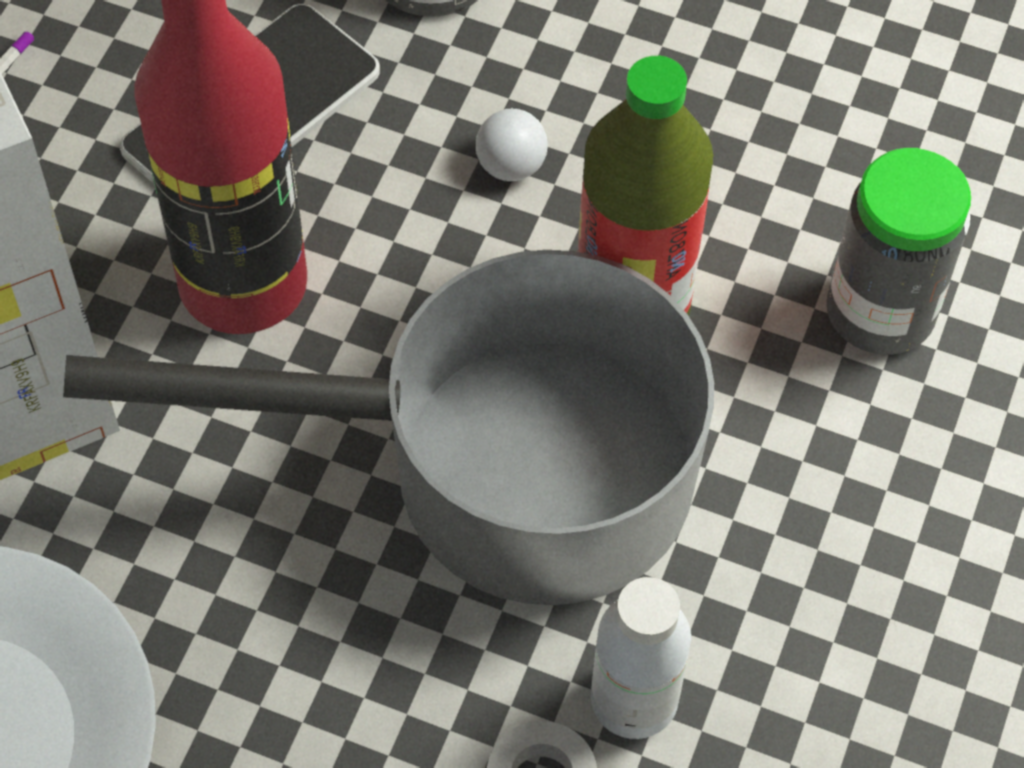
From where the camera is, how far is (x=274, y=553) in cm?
122.2

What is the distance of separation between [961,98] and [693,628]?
39.7cm

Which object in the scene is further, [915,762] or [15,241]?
[915,762]

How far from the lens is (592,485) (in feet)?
4.070

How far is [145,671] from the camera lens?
1.163m

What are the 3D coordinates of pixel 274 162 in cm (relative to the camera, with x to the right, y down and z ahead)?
(-12.4, -11.6, 117.1)

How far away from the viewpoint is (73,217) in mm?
1329

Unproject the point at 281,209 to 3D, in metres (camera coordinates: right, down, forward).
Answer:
(-0.125, -0.094, 1.209)

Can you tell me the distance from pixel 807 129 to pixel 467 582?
36.7cm

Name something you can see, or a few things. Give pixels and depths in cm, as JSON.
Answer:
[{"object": "jar", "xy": [898, 250], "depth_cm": 119.5}]

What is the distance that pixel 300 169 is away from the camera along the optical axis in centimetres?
134.8

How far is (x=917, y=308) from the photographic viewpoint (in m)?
1.240

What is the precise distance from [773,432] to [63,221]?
0.437 metres

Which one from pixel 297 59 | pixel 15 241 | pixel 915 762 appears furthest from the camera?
pixel 297 59

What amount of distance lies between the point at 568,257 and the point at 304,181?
0.213 m

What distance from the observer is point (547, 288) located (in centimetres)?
123.6

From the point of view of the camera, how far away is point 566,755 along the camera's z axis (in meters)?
1.148

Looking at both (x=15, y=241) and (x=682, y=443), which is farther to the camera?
(x=682, y=443)
